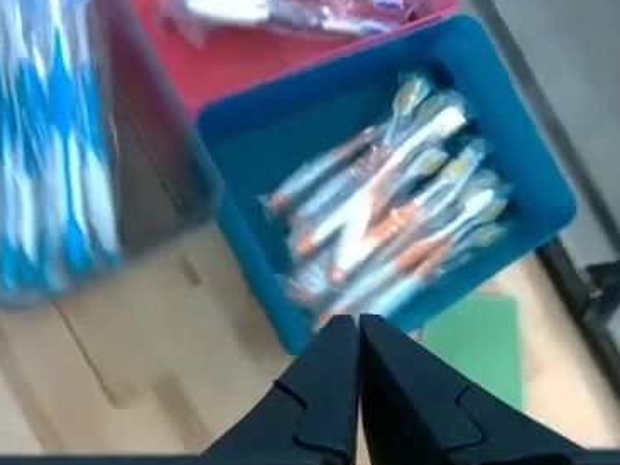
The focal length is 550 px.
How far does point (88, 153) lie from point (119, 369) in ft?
0.44

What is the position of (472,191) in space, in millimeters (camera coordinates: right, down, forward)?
(129, -32, 438)

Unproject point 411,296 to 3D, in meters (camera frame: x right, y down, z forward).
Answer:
(0.075, 0.048, 0.407)

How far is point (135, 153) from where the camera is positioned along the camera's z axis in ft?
1.24

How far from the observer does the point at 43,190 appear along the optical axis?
0.31m

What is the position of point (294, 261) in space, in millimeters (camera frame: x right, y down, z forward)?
(-10, 20, 376)

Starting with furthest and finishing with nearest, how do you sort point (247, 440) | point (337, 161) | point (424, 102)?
point (424, 102) → point (337, 161) → point (247, 440)

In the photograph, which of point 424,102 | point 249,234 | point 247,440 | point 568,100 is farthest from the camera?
point 568,100

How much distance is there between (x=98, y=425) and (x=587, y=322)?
1.290 ft

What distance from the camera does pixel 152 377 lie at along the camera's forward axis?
351 millimetres

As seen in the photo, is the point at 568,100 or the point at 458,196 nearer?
the point at 458,196

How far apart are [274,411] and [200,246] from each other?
1.061 feet

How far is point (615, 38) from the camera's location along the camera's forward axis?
6.492 ft

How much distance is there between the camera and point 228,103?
0.35 m

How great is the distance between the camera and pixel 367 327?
0.10 m

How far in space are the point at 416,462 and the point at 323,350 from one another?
2.5 centimetres

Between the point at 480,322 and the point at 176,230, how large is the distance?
254 millimetres

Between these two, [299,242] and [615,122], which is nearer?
[299,242]

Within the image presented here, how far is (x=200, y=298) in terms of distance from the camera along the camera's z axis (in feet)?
1.23

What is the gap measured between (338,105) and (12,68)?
232 mm

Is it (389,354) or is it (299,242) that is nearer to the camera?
(389,354)

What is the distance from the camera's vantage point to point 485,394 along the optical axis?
70 millimetres

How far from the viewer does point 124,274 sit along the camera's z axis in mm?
359
